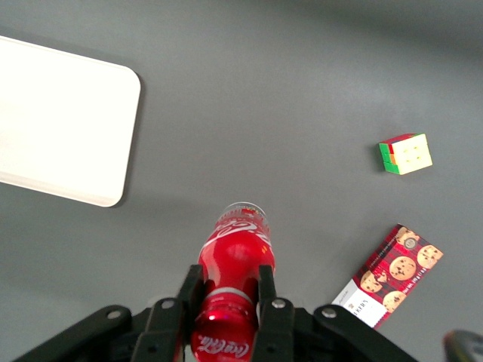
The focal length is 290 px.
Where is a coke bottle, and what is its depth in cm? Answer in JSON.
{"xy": [237, 248], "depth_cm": 18.1}
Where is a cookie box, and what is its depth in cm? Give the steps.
Pixel: (404, 256)
Edge pixels: (367, 261), (407, 294)
Size in pixels = √((407 - 367)² + (294 - 261)²) = 52 px
Real size ≈ 9.3 cm
Distance = focal length · real size / size in pixels = 290 · 9.3 / 52 = 51.9 cm
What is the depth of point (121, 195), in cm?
56.5
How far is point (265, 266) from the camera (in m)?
0.145
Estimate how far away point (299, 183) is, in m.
0.558
